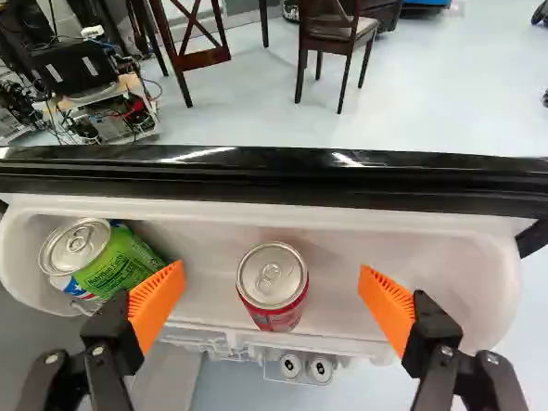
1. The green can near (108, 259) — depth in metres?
approximately 0.180 m
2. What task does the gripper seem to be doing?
Picking up or placing a can
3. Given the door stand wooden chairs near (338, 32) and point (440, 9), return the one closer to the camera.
the door stand wooden chairs near (338, 32)
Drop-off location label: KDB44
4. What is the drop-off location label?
The drop-off location label is KDB44.
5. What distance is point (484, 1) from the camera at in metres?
approximately 3.469 m
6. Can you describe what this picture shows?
A gripper with orange fingers reaches around a red and silver can in a white shelf, with a green can to the left and dark wooden chairs on a pale floor beyond.
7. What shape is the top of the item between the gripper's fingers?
Round
